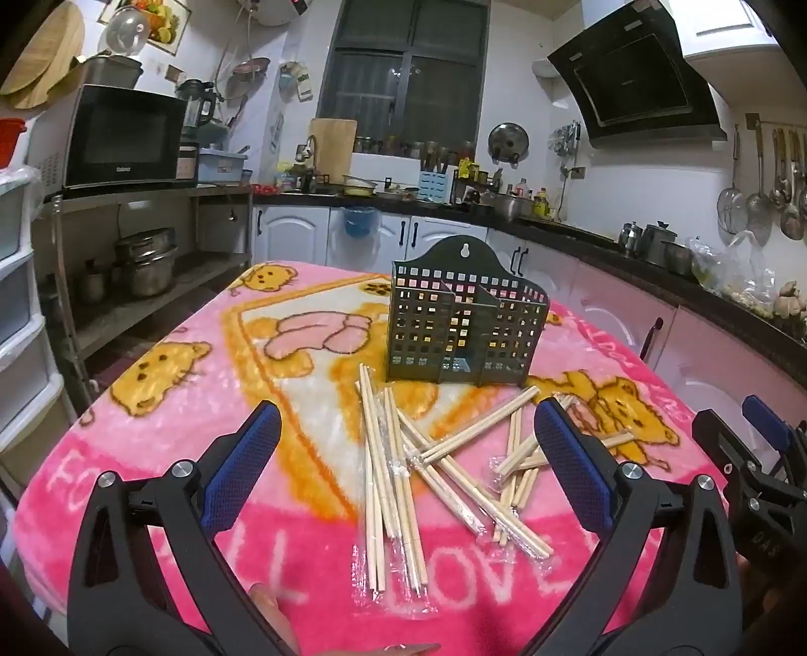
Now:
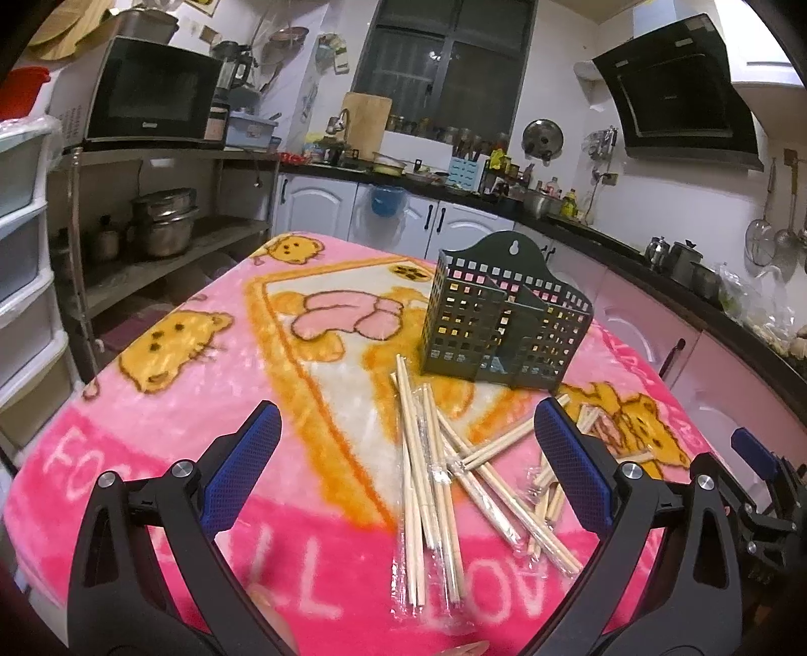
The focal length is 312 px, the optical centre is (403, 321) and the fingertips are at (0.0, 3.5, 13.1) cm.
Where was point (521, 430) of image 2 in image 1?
[485, 423]
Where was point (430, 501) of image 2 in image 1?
[390, 493]
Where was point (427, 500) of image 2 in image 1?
[387, 493]
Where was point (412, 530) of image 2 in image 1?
[373, 521]
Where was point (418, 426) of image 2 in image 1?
[378, 426]
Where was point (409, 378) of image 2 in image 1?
[372, 384]
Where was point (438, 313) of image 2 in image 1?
[393, 321]
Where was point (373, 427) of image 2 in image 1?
[338, 430]
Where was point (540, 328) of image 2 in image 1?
[496, 324]
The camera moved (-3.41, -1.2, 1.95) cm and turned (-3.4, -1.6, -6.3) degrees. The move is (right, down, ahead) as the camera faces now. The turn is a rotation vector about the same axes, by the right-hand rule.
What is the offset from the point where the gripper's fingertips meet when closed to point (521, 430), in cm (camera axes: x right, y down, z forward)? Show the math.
In image 1: (485, 423)
Lens distortion: too large to triangulate
Estimated depth ≈ 25.6 cm
Right of the camera ≈ 10.8 cm
Down from the camera ≈ 9.9 cm
Offset = (right, down, depth) − fingertips = (10.8, 9.9, 25.6) − (0.0, 3.5, 13.1) = (10.8, 6.4, 12.5) cm
Between the fingers? no
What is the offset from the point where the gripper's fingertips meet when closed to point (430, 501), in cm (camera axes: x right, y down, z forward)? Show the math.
In image 1: (390, 493)
Lens distortion: too large to triangulate
Estimated depth ≈ 18.0 cm
Right of the camera ≈ 1.8 cm
Down from the camera ≈ 11.8 cm
Offset = (right, down, depth) − fingertips = (1.8, 11.8, 18.0) − (0.0, 3.5, 13.1) = (1.8, 8.3, 4.9) cm
Between the fingers? no
